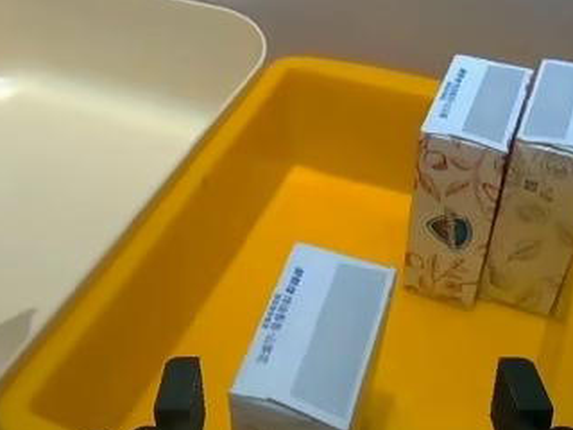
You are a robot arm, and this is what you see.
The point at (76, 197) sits 41.2 cm from the camera.
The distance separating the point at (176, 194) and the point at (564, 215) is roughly 16.1 cm.
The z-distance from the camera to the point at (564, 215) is 28.2 cm.
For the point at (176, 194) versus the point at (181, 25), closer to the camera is the point at (176, 194).
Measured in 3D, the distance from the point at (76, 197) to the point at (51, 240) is 3.5 cm.
